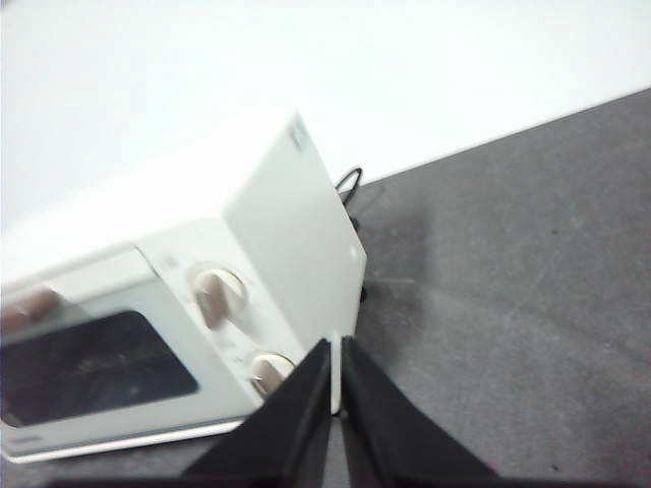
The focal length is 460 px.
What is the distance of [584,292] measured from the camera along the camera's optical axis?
370 mm

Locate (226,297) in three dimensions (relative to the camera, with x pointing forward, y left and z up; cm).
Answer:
(28.8, 6.7, -3.4)

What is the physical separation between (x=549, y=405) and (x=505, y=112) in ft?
1.589

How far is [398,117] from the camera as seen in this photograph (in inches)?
27.35

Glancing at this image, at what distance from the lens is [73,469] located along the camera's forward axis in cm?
44.4

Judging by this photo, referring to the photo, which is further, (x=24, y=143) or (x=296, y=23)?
(x=24, y=143)

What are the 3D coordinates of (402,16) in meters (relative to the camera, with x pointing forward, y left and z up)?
(0.620, -0.092, 0.304)

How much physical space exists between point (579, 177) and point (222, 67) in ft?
1.662

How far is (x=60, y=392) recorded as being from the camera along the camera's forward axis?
0.395 m

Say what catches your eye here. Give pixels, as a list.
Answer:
- black cable (354, 190)

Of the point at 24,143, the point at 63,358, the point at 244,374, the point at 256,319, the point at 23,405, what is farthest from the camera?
the point at 24,143

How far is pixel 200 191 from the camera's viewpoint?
0.991 ft

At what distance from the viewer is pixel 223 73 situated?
2.257 ft

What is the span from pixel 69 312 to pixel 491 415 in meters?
0.299

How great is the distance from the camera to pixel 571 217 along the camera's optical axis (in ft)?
1.507

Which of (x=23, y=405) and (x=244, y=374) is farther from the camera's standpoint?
(x=23, y=405)

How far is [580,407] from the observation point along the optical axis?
0.956ft

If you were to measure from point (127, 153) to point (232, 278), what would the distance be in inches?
23.62
